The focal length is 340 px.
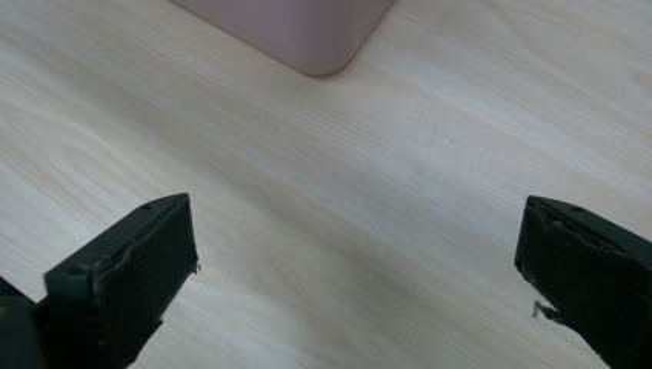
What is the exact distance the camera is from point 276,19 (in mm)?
149

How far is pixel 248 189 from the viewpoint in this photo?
0.165 meters

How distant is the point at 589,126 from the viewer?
0.553 ft

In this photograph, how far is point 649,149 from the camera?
0.540 ft

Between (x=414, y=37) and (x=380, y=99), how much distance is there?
1.70 inches

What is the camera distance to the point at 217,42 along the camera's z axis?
188mm

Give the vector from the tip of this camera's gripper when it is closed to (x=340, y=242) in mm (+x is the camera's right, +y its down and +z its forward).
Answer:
(-2, 21, 45)

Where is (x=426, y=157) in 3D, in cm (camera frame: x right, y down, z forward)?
(5.1, -1.3, 16.7)

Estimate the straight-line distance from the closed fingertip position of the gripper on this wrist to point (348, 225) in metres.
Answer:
0.049

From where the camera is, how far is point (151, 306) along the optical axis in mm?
70

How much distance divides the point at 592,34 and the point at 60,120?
0.293 metres

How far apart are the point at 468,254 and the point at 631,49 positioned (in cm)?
14.6

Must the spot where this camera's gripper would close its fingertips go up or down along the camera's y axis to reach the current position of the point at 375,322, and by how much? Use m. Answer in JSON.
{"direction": "down", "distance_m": 0.055}

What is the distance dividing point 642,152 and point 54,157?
29.8 centimetres

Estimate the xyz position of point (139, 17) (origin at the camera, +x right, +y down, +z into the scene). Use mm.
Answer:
(-108, -97, 193)

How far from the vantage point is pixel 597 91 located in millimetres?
173

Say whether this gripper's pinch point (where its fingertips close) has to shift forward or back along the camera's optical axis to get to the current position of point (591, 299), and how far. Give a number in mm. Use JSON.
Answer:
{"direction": "back", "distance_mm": 45}

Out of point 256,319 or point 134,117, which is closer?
point 256,319

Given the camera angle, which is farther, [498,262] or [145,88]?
[145,88]

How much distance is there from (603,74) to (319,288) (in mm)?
185

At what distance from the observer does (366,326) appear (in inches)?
5.81

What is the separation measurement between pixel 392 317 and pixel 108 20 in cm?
22.4

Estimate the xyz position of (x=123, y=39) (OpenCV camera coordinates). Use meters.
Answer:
(-0.115, -0.083, 0.190)

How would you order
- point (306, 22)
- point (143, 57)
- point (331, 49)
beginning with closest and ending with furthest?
1. point (306, 22)
2. point (331, 49)
3. point (143, 57)

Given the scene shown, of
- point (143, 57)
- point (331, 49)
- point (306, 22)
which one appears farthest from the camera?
point (143, 57)

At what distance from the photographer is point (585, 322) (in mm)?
69

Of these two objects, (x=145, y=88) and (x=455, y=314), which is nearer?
(x=455, y=314)
